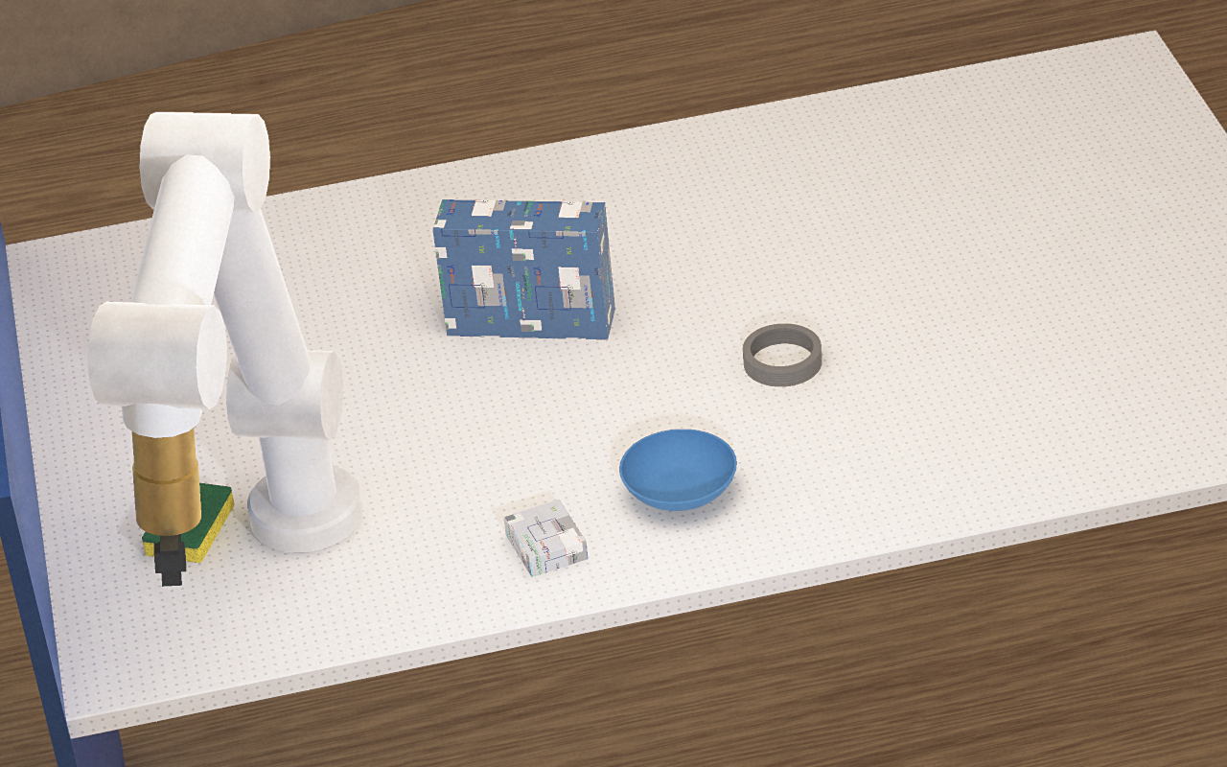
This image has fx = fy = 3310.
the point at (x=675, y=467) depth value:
383 centimetres
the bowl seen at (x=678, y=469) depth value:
383 centimetres
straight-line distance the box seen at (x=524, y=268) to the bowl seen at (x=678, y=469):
34 centimetres
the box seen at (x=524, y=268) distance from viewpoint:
400 centimetres
